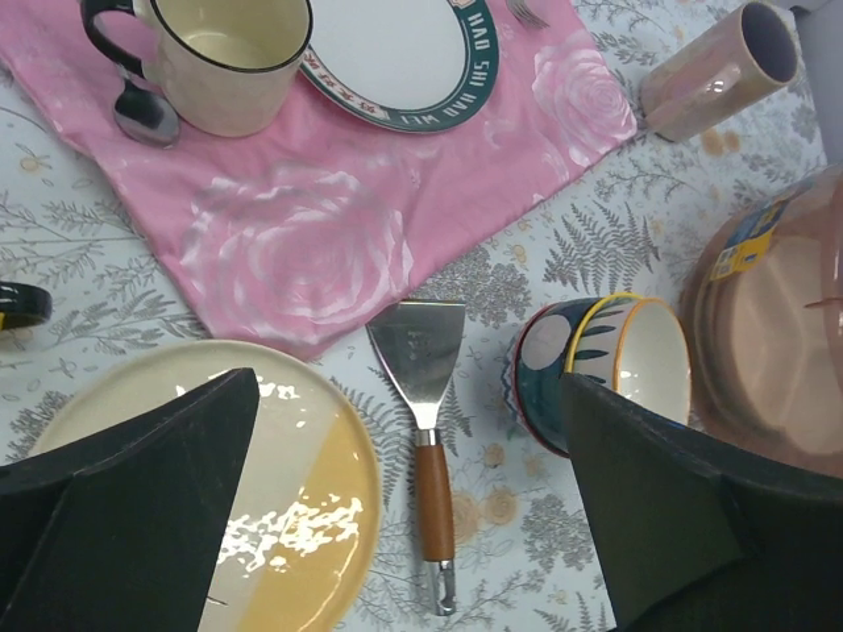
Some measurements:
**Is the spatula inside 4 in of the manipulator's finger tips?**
Nope

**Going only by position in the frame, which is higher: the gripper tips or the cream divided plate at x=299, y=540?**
The gripper tips

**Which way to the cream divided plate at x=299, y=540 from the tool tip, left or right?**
Left

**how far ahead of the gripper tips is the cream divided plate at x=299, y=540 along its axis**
0.8 in

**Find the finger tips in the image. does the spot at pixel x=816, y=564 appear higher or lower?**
Lower

